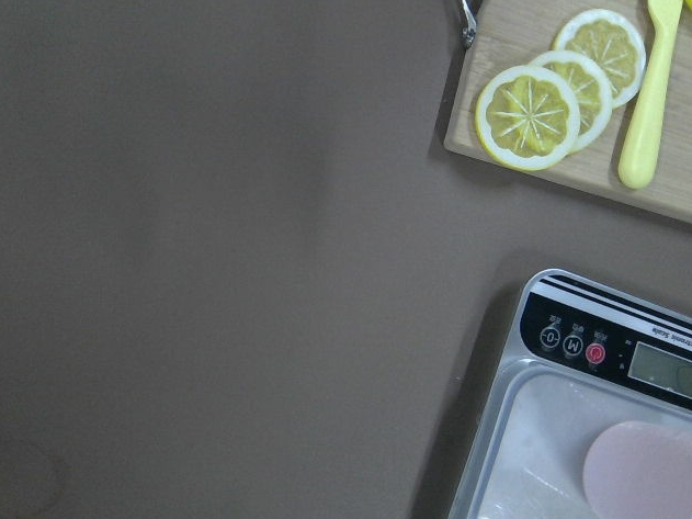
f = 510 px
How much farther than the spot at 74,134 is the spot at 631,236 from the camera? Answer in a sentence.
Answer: From the viewpoint, the spot at 631,236 is farther than the spot at 74,134 by approximately 4.4 cm.
